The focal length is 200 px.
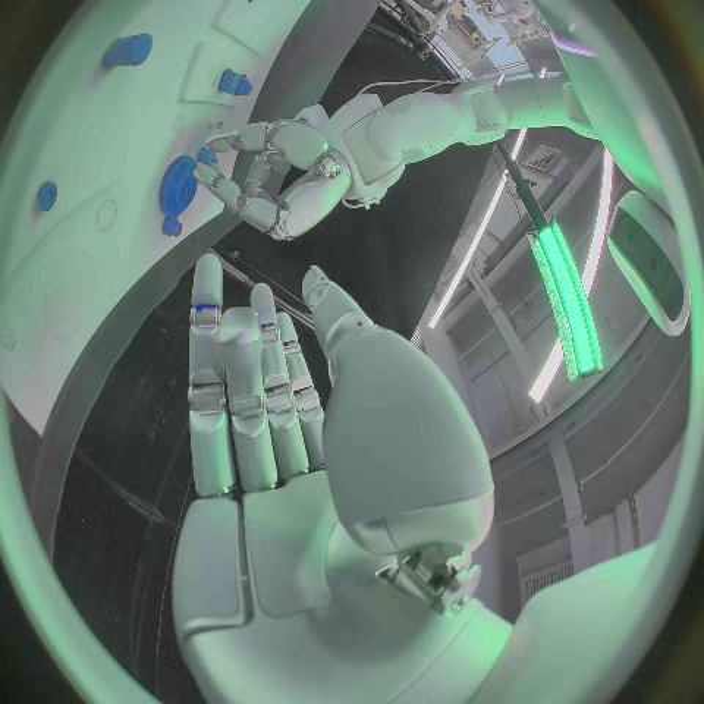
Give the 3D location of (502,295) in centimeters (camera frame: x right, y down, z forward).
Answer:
(215.9, -61.9, 218.9)

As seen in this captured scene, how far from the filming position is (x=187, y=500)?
0.473 m

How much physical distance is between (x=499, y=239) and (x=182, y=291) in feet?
12.798

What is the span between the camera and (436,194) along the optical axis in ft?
2.781

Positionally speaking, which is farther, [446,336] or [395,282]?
[446,336]

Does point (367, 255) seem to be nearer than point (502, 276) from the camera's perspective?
Yes

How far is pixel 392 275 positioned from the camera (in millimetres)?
1017

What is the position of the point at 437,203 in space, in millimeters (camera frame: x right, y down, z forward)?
(485, -624, 866)

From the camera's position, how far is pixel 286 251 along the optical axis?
0.947 meters

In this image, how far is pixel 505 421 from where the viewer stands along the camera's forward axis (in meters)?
1.780

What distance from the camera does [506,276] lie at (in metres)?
2.206

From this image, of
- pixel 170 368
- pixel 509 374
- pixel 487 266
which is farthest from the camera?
pixel 487 266

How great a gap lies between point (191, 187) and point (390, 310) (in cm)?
103.3

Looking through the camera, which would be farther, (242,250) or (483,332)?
(483,332)

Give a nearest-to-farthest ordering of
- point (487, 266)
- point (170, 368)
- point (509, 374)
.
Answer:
point (170, 368), point (509, 374), point (487, 266)

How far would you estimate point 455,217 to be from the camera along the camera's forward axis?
0.900 meters

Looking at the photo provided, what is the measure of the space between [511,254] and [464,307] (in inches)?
39.86

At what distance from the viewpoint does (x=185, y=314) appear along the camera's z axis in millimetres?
698

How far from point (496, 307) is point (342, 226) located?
2.030 metres

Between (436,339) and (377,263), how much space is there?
1753 millimetres

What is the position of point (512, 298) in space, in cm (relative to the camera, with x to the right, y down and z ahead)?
(220.7, -56.3, 203.7)

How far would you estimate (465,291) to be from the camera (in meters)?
2.749

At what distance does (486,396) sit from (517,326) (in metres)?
0.804
